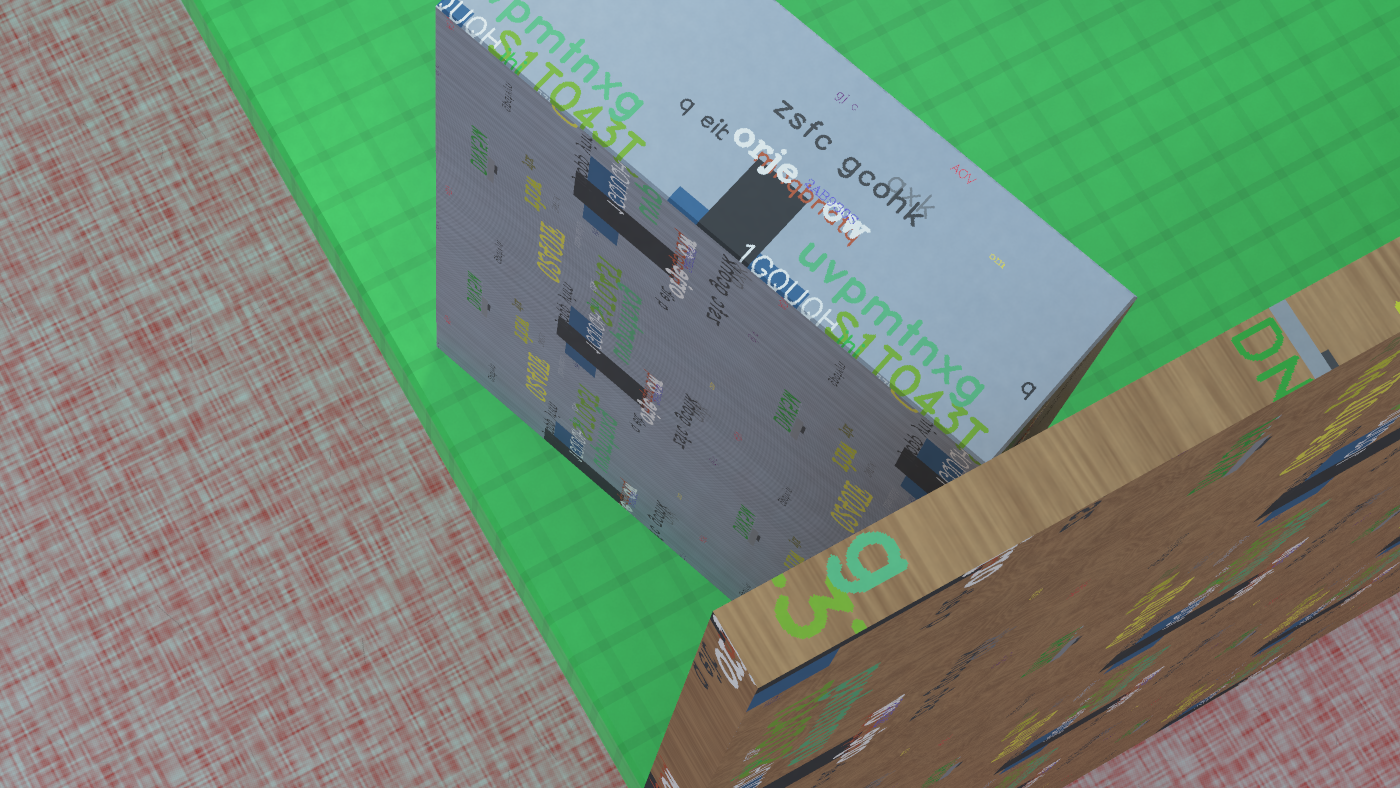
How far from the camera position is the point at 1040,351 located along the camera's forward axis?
2.235 ft

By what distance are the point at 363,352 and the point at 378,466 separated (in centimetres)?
7.7

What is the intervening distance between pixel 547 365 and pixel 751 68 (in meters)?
0.193

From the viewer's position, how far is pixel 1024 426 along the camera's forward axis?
0.676 m

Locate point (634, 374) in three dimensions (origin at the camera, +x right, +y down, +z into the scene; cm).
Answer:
(-1.9, -0.6, 81.1)

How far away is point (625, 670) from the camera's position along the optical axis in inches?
35.96

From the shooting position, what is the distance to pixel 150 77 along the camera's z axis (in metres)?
1.849

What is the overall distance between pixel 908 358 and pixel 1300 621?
0.889m

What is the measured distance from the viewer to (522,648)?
1751 mm

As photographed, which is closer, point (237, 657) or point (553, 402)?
point (553, 402)

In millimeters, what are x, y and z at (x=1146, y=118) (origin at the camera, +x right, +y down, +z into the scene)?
(159, -98, 992)

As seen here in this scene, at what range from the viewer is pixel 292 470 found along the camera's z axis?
1.773 meters

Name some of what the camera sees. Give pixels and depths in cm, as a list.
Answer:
- box (737,272): 68.9 cm

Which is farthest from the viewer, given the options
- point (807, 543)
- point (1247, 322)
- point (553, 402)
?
point (553, 402)

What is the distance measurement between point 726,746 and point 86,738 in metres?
1.102

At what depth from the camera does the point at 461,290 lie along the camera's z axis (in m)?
0.870

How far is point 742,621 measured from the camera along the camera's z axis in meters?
0.622
